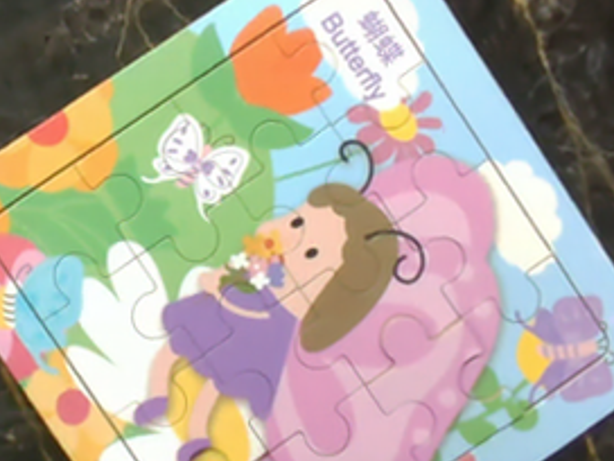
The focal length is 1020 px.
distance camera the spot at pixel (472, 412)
11 inches.
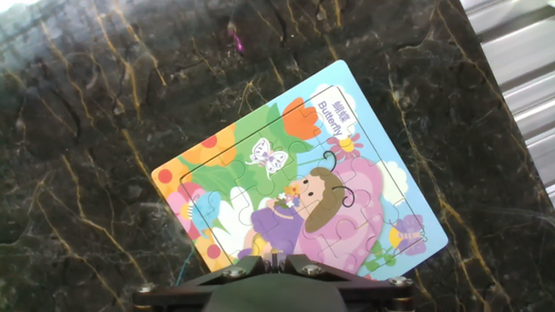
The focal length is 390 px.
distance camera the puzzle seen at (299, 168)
10 inches.
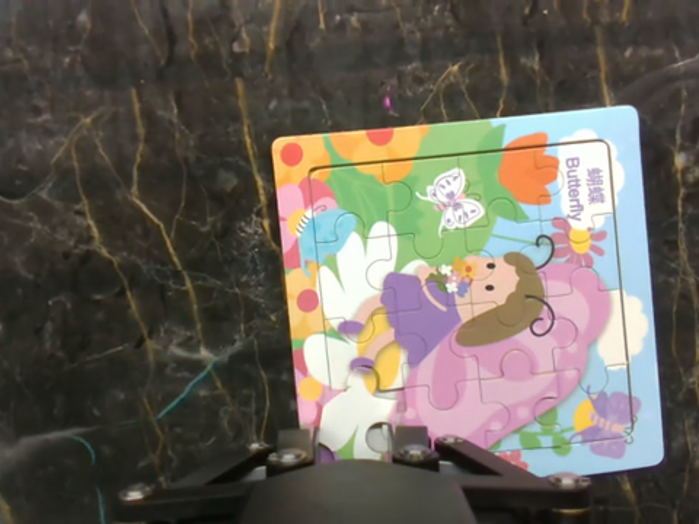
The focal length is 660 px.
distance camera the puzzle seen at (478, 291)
10 inches.
